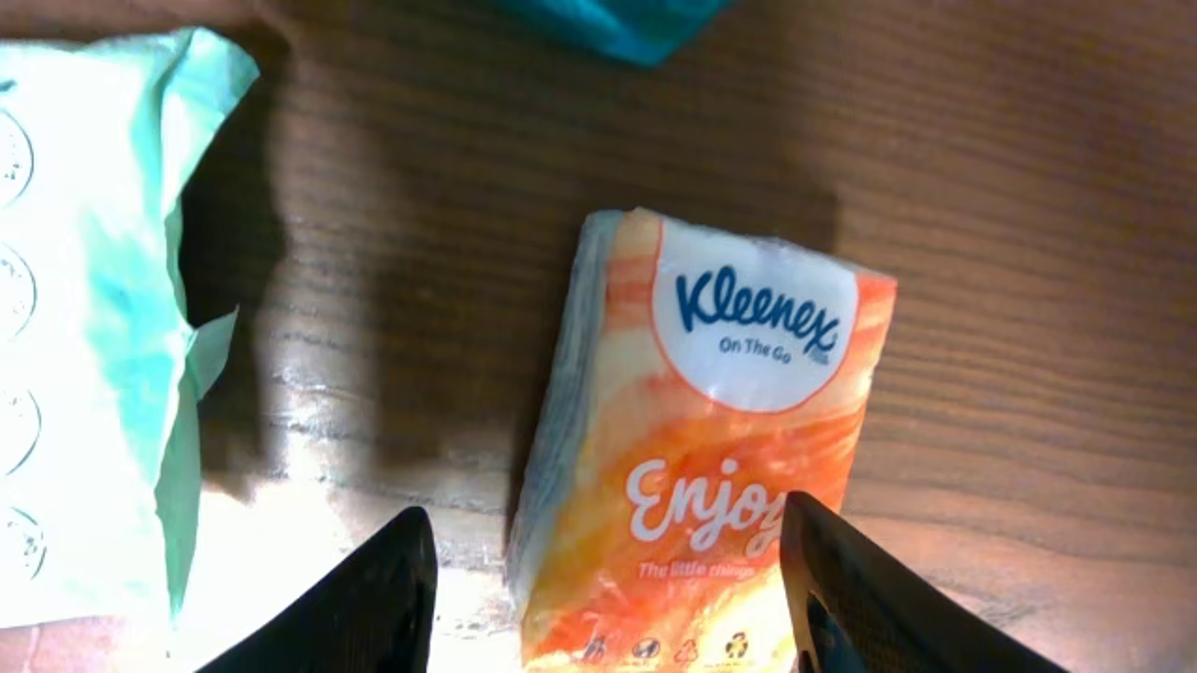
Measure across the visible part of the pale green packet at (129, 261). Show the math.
Real span ≈ 7.7 cm
Edges: (129, 38), (129, 619)
Span in pixels = 619 - 38 = 581 px
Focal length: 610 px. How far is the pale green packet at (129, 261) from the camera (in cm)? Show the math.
Distance from the camera = focal length * real span / span in pixels = 610 * 7.7 / 581 = 8.1 cm
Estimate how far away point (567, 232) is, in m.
0.113
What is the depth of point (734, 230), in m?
0.121
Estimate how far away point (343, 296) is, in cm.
10.6
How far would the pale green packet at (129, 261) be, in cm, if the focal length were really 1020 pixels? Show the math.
Distance from the camera = focal length * real span / span in pixels = 1020 * 7.7 / 581 = 13.5 cm
